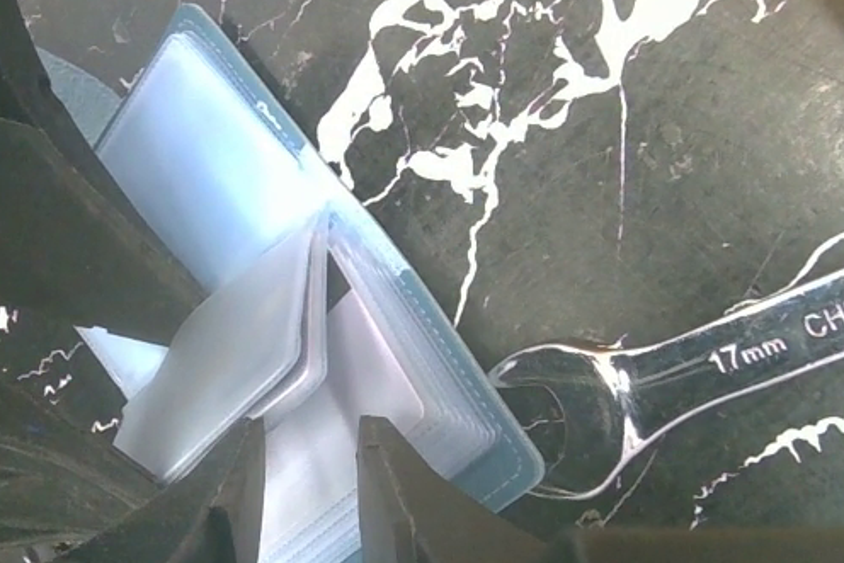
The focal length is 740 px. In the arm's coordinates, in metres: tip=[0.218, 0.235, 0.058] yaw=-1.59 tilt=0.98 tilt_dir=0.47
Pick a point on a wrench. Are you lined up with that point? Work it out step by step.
Wrench: pixel (627, 392)
Where the gripper would land if lowered vertically: (287, 421)
Offset right in the image: about 0.057 m
Offset up in the image: about 0.005 m
Image right, in the arm's axes = (cos(yaw), sin(yaw)) = (cos(-1.59), sin(-1.59)) = (-0.019, -1.000)
Image up, in the arm's axes = (-sin(yaw), cos(yaw)) = (1.000, -0.019)
Move = offset right * image right + offset up * image up = 0.057 * (-0.019, -1.000) + 0.005 * (1.000, -0.019) = (0.004, -0.057) m
Goal = tip + move = (0.218, 0.235) + (0.004, -0.057) = (0.222, 0.178) m
Distance to move = sqrt(0.004^2 + (-0.057)^2) = 0.057 m
Lined up (within 0.02 m)? 0.057 >= 0.02, so no
